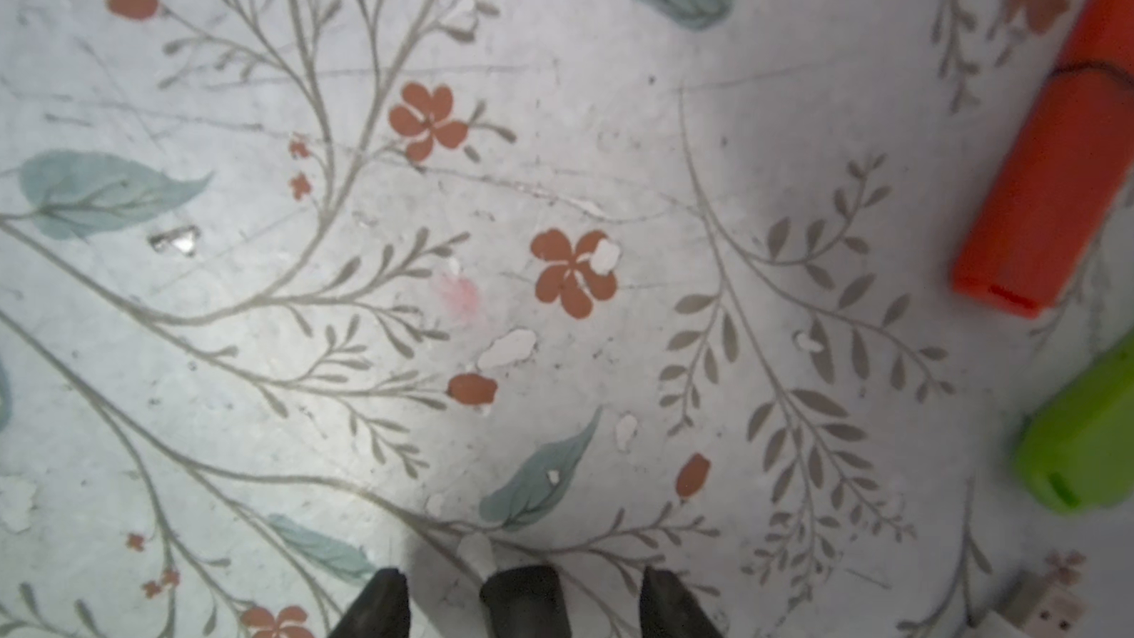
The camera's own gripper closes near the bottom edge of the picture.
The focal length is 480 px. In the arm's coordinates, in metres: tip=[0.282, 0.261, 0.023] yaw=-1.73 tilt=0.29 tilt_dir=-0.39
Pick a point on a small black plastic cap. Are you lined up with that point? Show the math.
Small black plastic cap: pixel (524, 611)
Going straight down, the gripper lands at: (526, 589)
Gap right in the picture: about 0.000 m
Gap up in the picture: about -0.004 m
Picture right, in the arm's axes = (cos(yaw), sin(yaw)) = (cos(-1.73), sin(-1.73)) = (-0.159, -0.987)
Picture up, in the arm's axes = (-sin(yaw), cos(yaw)) = (0.987, -0.159)
Move = gap right * picture right + gap up * picture up = 0.000 * (-0.159, -0.987) + (-0.004) * (0.987, -0.159) = (-0.004, 0.001) m
New position = tip + move = (0.282, 0.261) + (-0.004, 0.001) = (0.278, 0.262) m
Length of the move = sqrt((-0.004)^2 + 0.001^2) = 0.004 m
Lined up (within 0.02 m)? 0.004 < 0.02, so yes
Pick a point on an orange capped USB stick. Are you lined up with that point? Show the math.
Orange capped USB stick: pixel (1076, 138)
Going straight down, the gripper lands at: (526, 589)
Gap right in the picture: about 0.096 m
Gap up in the picture: about 0.083 m
Picture right, in the arm's axes = (cos(yaw), sin(yaw)) = (cos(-1.73), sin(-1.73)) = (-0.159, -0.987)
Picture up, in the arm's axes = (-sin(yaw), cos(yaw)) = (0.987, -0.159)
Move = gap right * picture right + gap up * picture up = 0.096 * (-0.159, -0.987) + 0.083 * (0.987, -0.159) = (0.067, -0.108) m
New position = tip + move = (0.282, 0.261) + (0.067, -0.108) = (0.349, 0.153) m
Length of the move = sqrt(0.067^2 + (-0.108)^2) = 0.127 m
Lined up (within 0.02 m)? 0.127 >= 0.02, so no
